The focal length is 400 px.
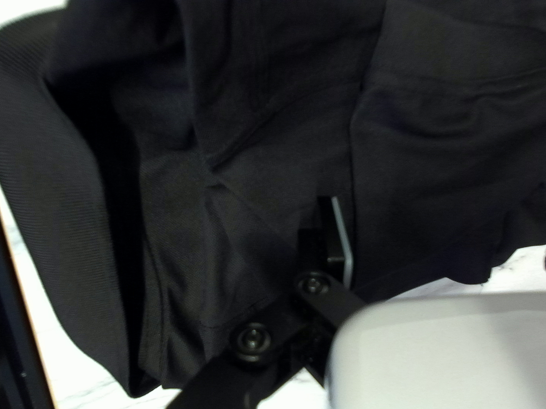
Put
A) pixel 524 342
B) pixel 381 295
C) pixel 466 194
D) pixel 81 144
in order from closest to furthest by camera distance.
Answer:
pixel 524 342
pixel 81 144
pixel 466 194
pixel 381 295

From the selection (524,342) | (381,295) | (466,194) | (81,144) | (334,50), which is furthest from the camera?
(381,295)

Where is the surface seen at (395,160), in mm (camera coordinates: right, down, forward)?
(56, -20, 182)

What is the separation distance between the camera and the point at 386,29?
168 millimetres

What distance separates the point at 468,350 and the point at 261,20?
0.12 m

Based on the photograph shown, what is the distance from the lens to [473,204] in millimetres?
201

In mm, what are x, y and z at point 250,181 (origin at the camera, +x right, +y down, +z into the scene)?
(-9, -9, 165)

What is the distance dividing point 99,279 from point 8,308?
0.265 feet

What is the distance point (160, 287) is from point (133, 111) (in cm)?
8.9

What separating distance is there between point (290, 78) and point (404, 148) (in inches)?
2.43

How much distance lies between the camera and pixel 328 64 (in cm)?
16.7

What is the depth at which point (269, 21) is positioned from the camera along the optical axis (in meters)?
0.14

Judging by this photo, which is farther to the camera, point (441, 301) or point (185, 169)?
point (185, 169)

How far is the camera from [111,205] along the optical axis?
0.16m

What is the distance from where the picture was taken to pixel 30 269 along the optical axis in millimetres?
201

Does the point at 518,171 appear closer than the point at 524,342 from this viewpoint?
No

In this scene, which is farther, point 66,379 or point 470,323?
point 66,379

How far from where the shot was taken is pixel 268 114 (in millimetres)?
163

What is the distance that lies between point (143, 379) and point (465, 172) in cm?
18.7

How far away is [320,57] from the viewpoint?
163 mm

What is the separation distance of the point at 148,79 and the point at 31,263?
118 millimetres

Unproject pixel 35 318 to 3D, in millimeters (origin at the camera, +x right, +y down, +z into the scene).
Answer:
(-127, 61, 217)

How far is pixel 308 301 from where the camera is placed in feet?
0.32
